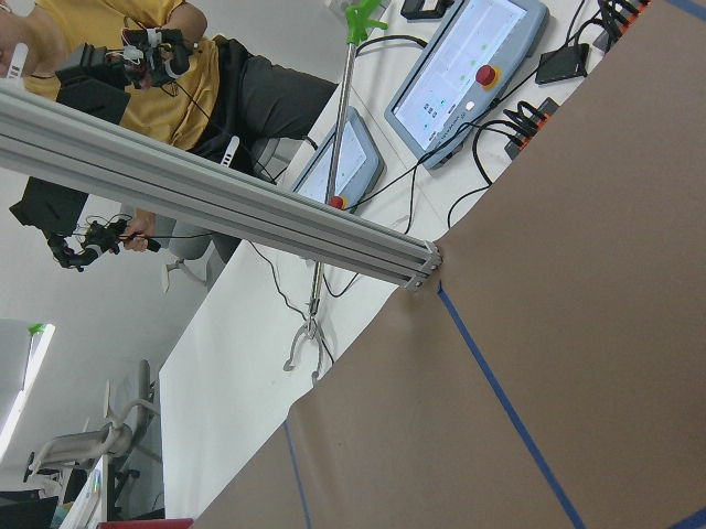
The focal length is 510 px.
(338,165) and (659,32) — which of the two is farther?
(338,165)

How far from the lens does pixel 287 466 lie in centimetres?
84.8

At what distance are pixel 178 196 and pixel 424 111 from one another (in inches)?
21.79

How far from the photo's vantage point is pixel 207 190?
0.49 metres

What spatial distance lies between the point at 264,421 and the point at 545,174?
0.84m

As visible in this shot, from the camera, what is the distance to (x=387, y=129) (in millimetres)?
1035

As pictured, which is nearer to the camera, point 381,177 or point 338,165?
point 381,177

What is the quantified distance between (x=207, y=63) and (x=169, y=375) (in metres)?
0.99

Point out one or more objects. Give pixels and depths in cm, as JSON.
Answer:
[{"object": "aluminium post", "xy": [276, 209], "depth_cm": 53.5}, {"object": "seated person", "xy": [196, 97], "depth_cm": 151.7}]

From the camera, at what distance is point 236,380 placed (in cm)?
129.2

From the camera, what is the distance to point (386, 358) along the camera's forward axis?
28.33 inches

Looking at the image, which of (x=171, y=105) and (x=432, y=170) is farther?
(x=171, y=105)

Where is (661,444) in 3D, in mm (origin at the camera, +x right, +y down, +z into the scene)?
(259, 154, 429)

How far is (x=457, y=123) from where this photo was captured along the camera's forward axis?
2.724 ft

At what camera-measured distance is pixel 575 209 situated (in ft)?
1.78

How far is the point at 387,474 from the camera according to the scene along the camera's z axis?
0.67 m

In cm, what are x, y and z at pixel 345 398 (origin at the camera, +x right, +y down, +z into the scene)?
(-1.3, 20.5, 76.9)

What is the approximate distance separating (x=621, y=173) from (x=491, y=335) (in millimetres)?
220
